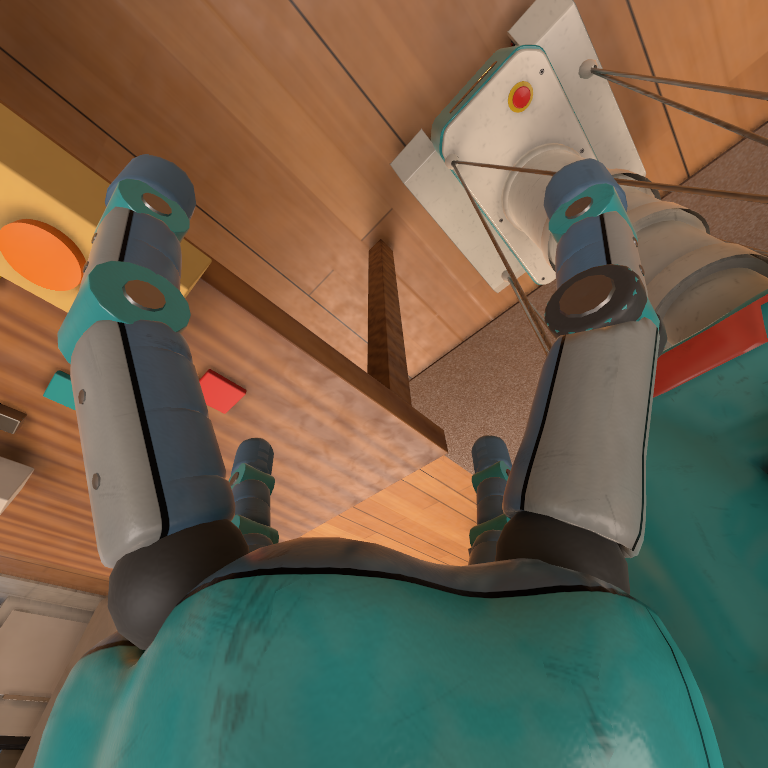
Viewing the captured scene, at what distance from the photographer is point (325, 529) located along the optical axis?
7.542ft

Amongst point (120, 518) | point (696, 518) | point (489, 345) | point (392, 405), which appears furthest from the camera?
point (489, 345)

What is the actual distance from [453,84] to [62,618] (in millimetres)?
4409

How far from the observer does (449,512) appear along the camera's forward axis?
2.200 metres

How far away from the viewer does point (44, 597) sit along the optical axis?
2861mm

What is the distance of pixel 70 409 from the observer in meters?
0.450

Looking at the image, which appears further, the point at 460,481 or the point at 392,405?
the point at 460,481

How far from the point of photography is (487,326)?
50.93 inches

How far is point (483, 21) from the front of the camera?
2.582 ft

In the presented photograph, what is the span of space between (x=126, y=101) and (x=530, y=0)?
95.1 cm

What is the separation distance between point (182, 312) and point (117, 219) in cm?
2.2

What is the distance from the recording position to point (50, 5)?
0.753 metres

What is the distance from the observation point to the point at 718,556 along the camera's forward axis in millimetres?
200

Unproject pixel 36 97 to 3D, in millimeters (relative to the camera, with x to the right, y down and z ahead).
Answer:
(-828, -683, 850)

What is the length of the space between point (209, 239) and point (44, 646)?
367.4 cm

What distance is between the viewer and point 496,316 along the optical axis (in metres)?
1.285

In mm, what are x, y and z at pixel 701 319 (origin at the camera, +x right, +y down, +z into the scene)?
(318, -65, 358)

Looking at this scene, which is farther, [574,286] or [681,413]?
[681,413]

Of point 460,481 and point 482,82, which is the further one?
point 460,481

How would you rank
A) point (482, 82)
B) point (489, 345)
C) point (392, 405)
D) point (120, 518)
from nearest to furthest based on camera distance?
1. point (120, 518)
2. point (392, 405)
3. point (482, 82)
4. point (489, 345)

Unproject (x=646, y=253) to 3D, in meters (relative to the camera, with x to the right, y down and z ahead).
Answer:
(0.315, -0.156, 0.428)

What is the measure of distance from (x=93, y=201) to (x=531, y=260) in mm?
888

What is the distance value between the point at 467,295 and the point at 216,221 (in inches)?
32.16
